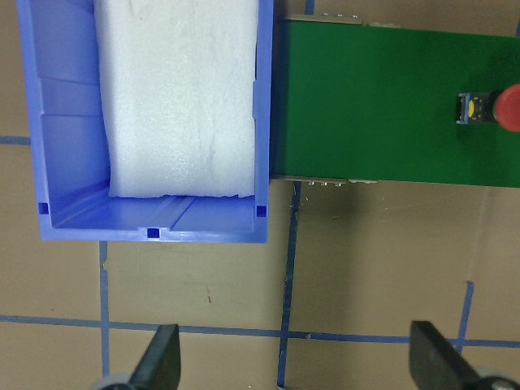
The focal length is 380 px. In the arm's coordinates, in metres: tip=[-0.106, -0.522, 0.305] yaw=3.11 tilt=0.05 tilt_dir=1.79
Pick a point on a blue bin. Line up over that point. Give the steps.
Blue bin: at (76, 209)
Where the gripper would land: (270, 201)
Offset right in the picture ≈ -0.193 m
Offset up in the picture ≈ 0.014 m (as if seen from straight overhead; perspective puts the point's pixel below the landing spot)
Picture right, in the arm's axes = (cos(yaw), sin(yaw)) = (cos(3.11), sin(3.11)) = (-1.000, 0.032)
Picture up, in the arm's axes = (-sin(yaw), cos(yaw)) = (-0.032, -1.000)
Move = offset right × picture right + offset up × picture up = -0.193 × (-1.000, 0.032) + 0.014 × (-0.032, -1.000) = (0.193, -0.020) m
Goal = tip + move = (-0.106, -0.522) + (0.193, -0.020) = (0.087, -0.542) m
Distance to move = √(0.193² + (-0.020)²) = 0.194 m
Lined up before the move (within 0.02 m)? 0.194 ≥ 0.02, so no
